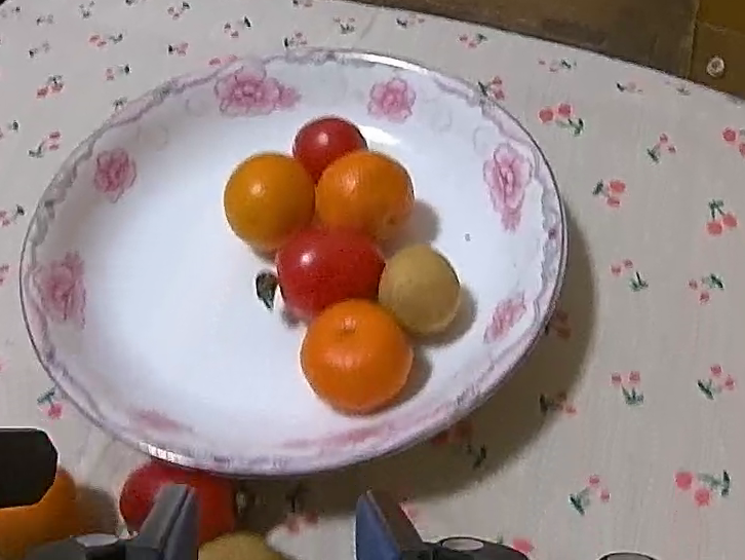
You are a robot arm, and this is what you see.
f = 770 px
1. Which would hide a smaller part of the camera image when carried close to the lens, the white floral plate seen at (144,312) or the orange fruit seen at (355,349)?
the orange fruit
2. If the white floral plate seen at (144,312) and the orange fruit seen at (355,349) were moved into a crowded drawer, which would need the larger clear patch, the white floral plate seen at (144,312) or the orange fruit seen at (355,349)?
the white floral plate
